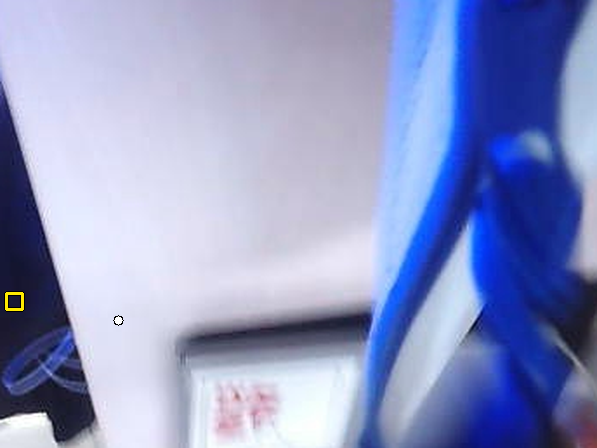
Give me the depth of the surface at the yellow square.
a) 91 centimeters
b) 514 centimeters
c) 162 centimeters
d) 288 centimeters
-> a
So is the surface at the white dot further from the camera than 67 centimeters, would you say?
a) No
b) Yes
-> a
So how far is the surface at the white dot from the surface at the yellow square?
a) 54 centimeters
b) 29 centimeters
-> a
